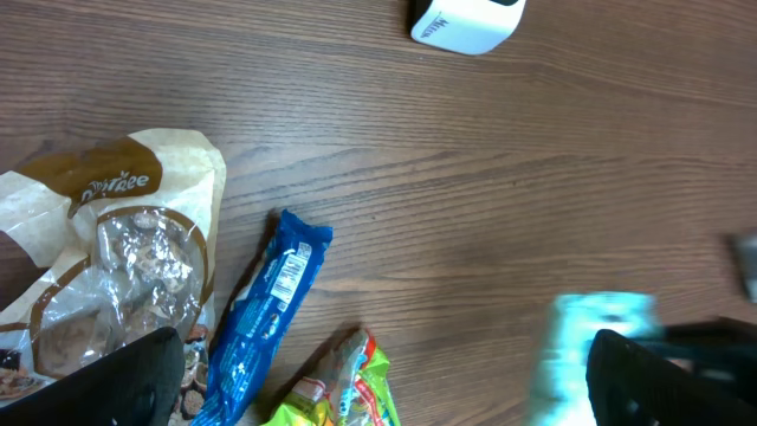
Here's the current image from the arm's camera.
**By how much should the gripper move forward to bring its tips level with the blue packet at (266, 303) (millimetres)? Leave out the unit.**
163

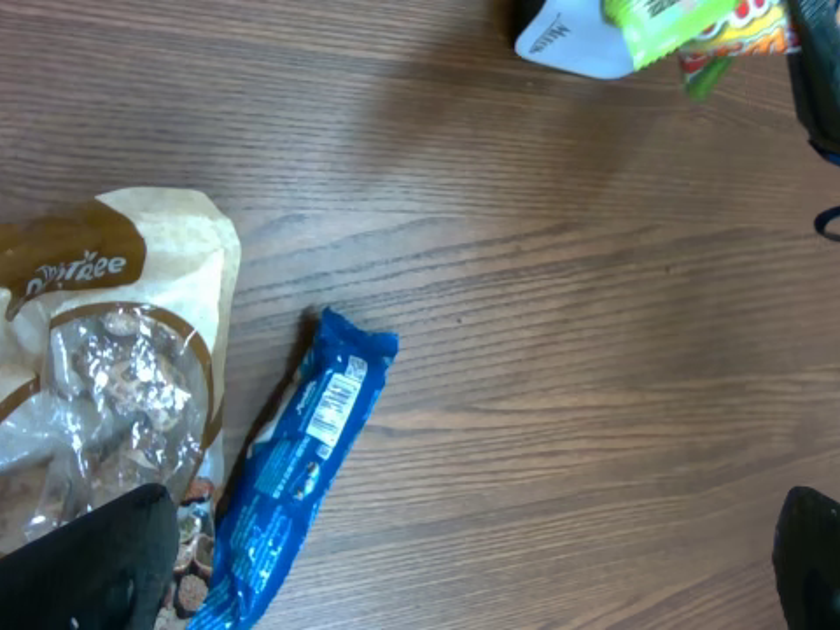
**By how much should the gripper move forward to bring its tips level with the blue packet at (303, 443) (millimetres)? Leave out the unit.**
163

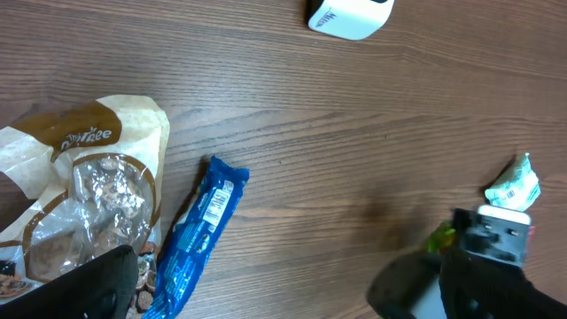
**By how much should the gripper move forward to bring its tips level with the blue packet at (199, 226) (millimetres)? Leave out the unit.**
163

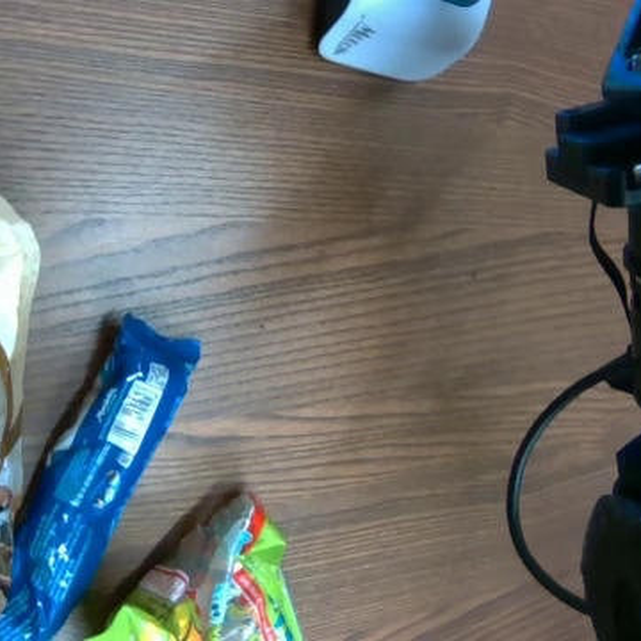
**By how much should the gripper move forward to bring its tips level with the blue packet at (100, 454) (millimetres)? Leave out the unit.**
163

